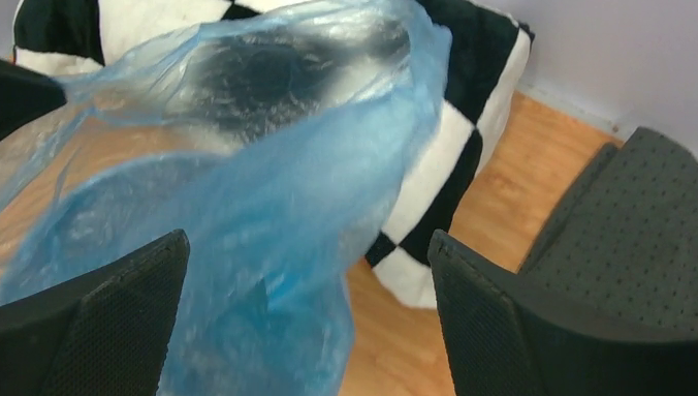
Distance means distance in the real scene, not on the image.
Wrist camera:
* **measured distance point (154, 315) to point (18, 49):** 62.5 cm
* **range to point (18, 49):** 55.2 cm
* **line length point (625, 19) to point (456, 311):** 57.0 cm
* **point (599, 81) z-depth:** 63.3 cm
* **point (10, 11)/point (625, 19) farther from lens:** point (10, 11)
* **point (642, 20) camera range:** 52.7 cm
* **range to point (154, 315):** 11.7 cm
